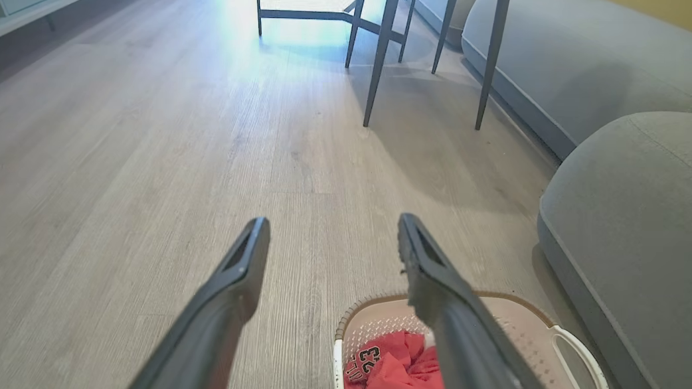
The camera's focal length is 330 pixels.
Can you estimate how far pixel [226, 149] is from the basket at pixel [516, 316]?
It's about 78.0 centimeters.
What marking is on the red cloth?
Dark numbers with a pale outline
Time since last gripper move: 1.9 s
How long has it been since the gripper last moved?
It has been 1.9 s since the gripper last moved.
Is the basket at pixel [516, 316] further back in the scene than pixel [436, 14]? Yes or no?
no
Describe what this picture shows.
A gripper's two dark fingers point out over a pale wood-look floor, with a basket holding red cloth below, grey upholstered furniture on the right and thin dark furniture legs further back.
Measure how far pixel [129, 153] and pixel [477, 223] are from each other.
They're about 91.3 centimeters apart.
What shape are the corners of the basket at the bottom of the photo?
The basket's corners are rounded.
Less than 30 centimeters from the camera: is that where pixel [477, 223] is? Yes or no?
no
